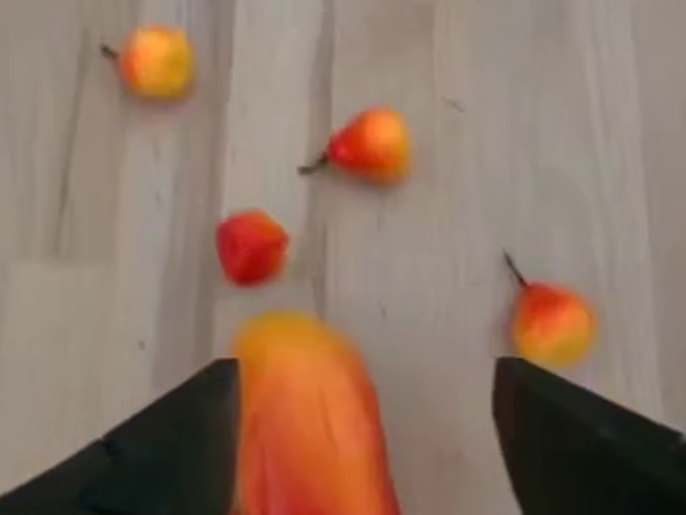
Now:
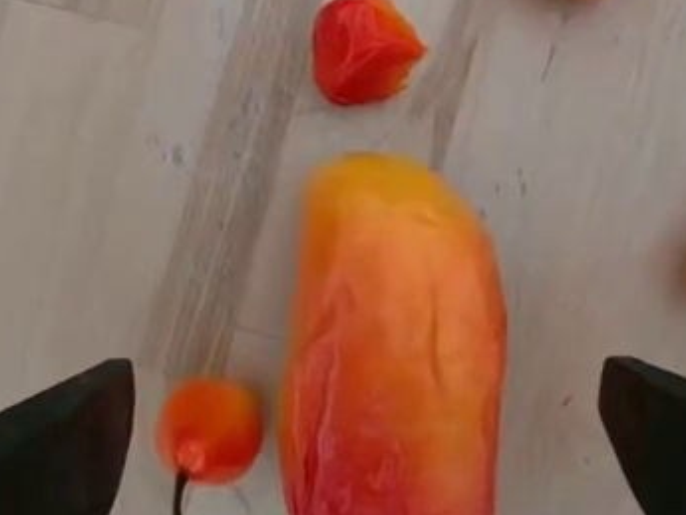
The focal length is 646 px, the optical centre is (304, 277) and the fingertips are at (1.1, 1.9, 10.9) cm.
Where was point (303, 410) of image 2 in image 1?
[255, 497]
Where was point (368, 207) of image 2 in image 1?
[274, 350]
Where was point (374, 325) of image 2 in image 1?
[289, 429]
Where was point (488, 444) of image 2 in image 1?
[383, 490]
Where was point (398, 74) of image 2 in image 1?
[278, 259]
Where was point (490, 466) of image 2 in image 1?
[389, 506]
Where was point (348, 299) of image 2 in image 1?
[269, 415]
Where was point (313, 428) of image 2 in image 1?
[263, 507]
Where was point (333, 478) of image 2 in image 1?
out of view
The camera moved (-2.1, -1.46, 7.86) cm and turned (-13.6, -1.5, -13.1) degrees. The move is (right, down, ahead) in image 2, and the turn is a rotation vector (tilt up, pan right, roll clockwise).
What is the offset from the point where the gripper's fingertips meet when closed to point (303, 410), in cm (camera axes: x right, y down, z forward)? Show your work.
Match in image 1: (255, 497)
Lens distortion: small
With the camera's turn undone = (255, 497) rotated by (13.6, 1.5, 13.1) degrees = (245, 323)
Shift in y = 323 - 410 = -87 px
Pixels from centre = 323 - 277 = 46 px
Depth = (focal length * move down - pixels from centre * move ahead) / shift = (646 * (-1.46) - 46 * 7.86) / (-87) = (-943.16 - 361.56) / (-87) = -1304.72 / (-87) = 15.0 cm
Right of the camera = (x - centre x) * depth / focal length = (303 - 304) * 15.0 / 646 = 0.0 cm
Down from the camera = (y - centre y) * depth / focal length = (410 - 277) * 15.0 / 646 = 3.1 cm
Offset = (right, down, depth) - fingertips = (0.0, 3.1, 15.0) - (1.1, 1.9, 10.9) = (-1.1, 1.2, 4.1) cm
Would the fingertips close on that exact spot? no
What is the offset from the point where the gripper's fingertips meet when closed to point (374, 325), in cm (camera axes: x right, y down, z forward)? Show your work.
Match in image 1: (289, 429)
Lens distortion: small
With the camera's turn undone = (289, 429) rotated by (13.6, 1.5, 13.1) degrees = (290, 269)
Shift in x = 290 - 374 = -84 px
Pixels from centre = 290 - 304 = -14 px
Depth = (focal length * move right - pixels from centre * move ahead) / shift = (646 * (-2.1) - (-14) * 7.86) / (-84) = (-1356.6 - (-110.04)) / (-84) = -1246.56 / (-84) = 14.8 cm
Right of the camera = (x - centre x) * depth / focal length = (374 - 304) * 14.8 / 646 = 1.6 cm
Down from the camera = (y - centre y) * depth / focal length = (325 - 277) * 14.8 / 646 = 1.1 cm
Offset = (right, down, depth) - fingertips = (1.6, 1.1, 14.8) - (1.1, 1.9, 10.9) = (0.5, -0.8, 3.9) cm
Would the fingertips close on that exact spot? no
